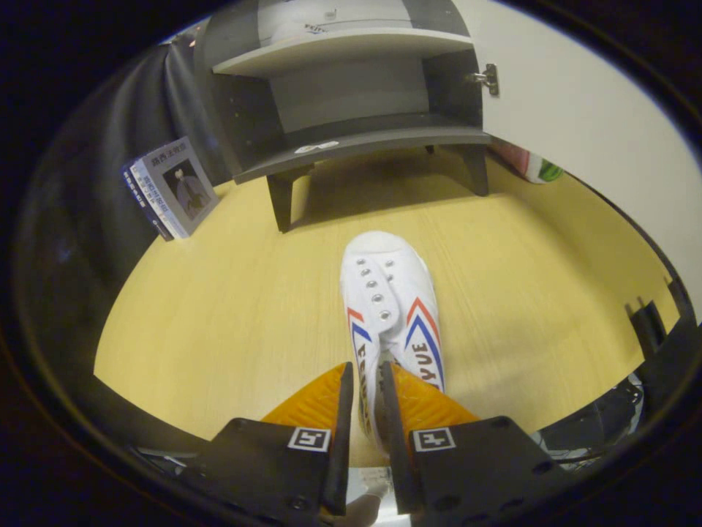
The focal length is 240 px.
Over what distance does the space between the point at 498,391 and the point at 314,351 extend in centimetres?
18.6

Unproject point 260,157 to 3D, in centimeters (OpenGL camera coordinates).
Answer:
(-14.4, 18.9, -32.1)

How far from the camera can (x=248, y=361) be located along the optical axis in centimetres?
23.0

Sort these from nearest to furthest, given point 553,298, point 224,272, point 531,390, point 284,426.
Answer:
1. point 284,426
2. point 531,390
3. point 553,298
4. point 224,272

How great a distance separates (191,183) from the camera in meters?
0.465

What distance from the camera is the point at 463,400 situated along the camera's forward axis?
15.7cm

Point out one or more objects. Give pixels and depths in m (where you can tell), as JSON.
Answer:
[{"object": "cabinet door", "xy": [582, 124]}, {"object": "shoe cabinet", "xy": [349, 132], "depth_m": 0.332}, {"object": "metal hinge", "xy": [490, 77]}, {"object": "book", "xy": [171, 189]}]

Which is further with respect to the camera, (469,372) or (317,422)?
(469,372)

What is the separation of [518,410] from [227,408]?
29.2 centimetres

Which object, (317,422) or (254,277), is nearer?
(317,422)

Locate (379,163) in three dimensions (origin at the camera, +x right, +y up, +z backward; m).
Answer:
(0.062, 0.268, -0.512)

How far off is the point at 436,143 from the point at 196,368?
44.7 centimetres

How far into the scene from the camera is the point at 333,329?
245 mm

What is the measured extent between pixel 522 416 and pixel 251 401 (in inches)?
10.43

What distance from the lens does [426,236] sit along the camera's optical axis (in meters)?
0.313

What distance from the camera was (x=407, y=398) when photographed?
0.098m

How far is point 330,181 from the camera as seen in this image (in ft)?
1.573

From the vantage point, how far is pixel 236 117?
0.810ft
